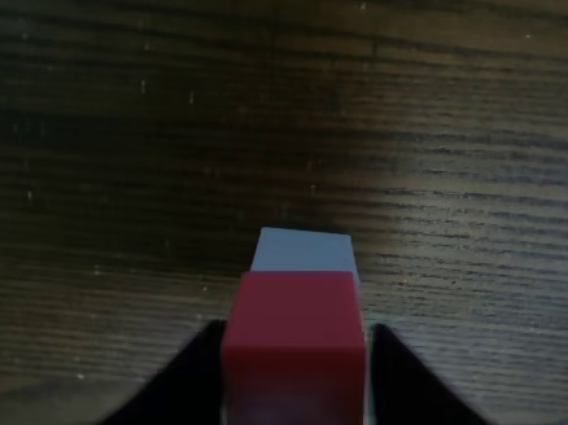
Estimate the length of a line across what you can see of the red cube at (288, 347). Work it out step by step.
Physical span ≈ 2.4 cm
Endpoints: (222, 347), (363, 347)
Span in the image = 363 - 222 = 141 px
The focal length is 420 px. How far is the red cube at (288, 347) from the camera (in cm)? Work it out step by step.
Distance from the camera = focal length * physical span / span in the image = 420 * 2.4 / 141 = 7.1 cm
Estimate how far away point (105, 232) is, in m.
0.125
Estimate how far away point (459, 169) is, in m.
0.116
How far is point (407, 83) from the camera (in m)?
0.109
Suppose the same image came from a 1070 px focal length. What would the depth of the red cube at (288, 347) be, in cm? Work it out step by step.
Distance from the camera = focal length * physical span / span in the image = 1070 * 2.4 / 141 = 18.2 cm
